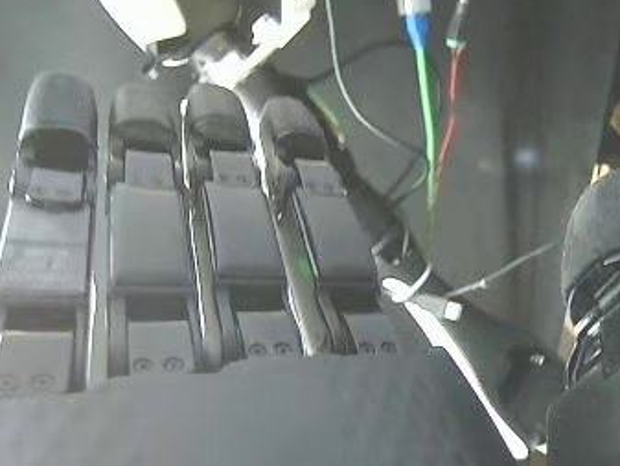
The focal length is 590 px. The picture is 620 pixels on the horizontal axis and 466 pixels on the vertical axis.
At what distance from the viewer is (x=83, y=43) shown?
0.543m

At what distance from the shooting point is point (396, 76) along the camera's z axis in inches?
27.02

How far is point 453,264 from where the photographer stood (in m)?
0.848

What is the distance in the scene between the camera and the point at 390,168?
0.724 meters
